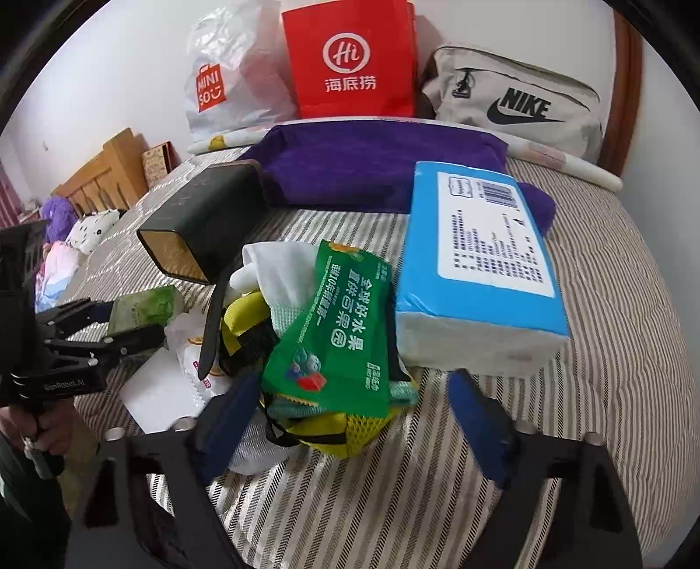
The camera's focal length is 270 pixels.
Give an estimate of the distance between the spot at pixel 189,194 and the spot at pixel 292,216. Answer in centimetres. 10.8
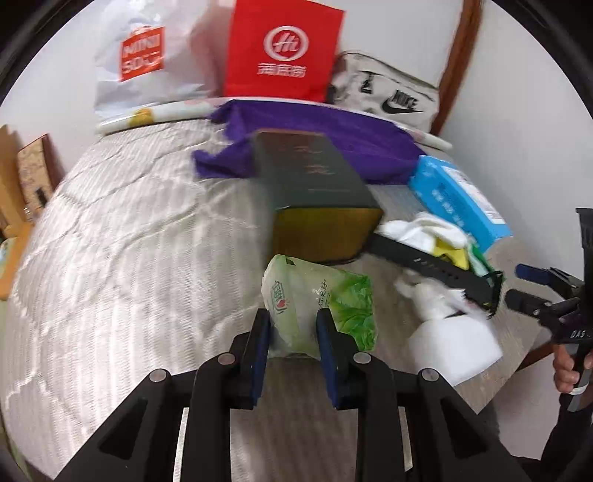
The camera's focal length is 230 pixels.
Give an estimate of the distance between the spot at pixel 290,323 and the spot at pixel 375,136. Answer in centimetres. 42.2
